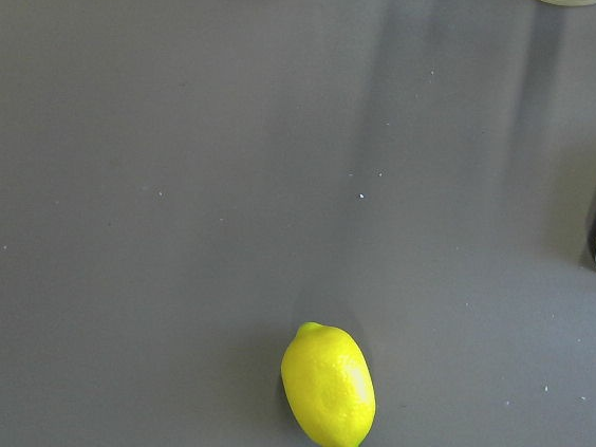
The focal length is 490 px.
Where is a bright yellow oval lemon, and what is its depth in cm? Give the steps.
Location: (324, 372)
Edge pixels: (286, 395), (369, 375)
Size in the image = sqrt((369 - 286)**2 + (395 - 375)**2) = 85 px
Physical size ~ 6.0 cm
Distance = focal length * physical size / size in the image = 490 * 6.0 / 85 = 34.6 cm
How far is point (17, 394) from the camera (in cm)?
39.8
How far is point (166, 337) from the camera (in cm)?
39.8
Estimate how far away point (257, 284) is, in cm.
40.0
